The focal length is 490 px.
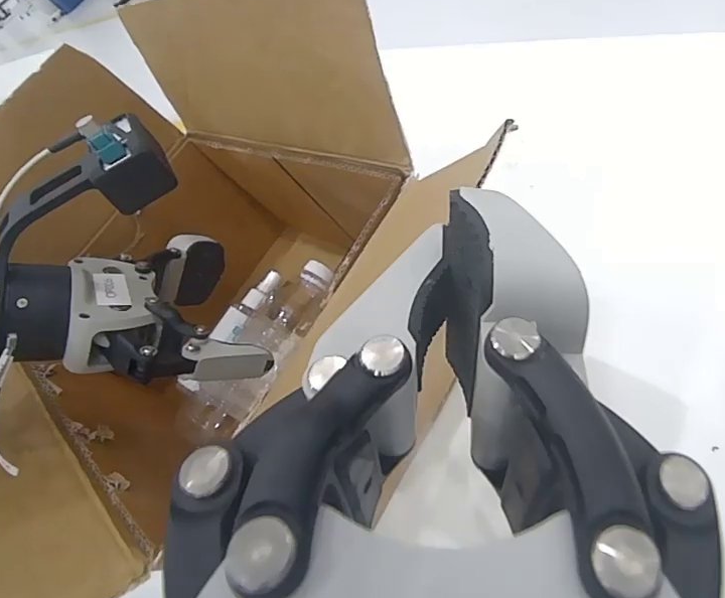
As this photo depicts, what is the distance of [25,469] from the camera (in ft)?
1.06

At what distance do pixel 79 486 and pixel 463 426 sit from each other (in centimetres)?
23.6

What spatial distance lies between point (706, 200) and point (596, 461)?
35.9 cm

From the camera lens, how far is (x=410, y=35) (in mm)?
1885

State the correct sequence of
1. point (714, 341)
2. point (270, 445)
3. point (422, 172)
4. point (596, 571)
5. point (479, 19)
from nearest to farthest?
1. point (596, 571)
2. point (270, 445)
3. point (714, 341)
4. point (422, 172)
5. point (479, 19)

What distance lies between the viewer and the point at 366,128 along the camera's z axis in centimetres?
31.4

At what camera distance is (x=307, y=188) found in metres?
0.43

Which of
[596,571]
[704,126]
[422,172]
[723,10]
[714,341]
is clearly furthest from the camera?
[723,10]

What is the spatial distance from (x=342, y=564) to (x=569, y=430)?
3.5 cm

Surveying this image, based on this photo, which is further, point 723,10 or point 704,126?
point 723,10

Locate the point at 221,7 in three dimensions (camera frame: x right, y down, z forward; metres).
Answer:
(-0.098, -0.194, 0.316)

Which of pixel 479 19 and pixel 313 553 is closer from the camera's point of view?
pixel 313 553

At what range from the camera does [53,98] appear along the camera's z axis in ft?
1.41

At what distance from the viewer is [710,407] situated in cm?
27.4

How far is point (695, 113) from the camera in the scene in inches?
14.14

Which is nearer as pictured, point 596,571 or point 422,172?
point 596,571

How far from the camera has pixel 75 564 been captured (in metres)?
0.27

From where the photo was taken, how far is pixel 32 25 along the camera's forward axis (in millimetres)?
5517

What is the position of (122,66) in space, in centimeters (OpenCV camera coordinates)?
(-181.6, -173.4, 369.8)

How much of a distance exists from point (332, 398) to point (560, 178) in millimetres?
396

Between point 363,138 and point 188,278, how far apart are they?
18.0cm

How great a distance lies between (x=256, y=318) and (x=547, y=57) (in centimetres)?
41.9

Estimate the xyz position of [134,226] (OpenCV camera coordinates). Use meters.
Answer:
(-0.217, -0.071, 0.494)
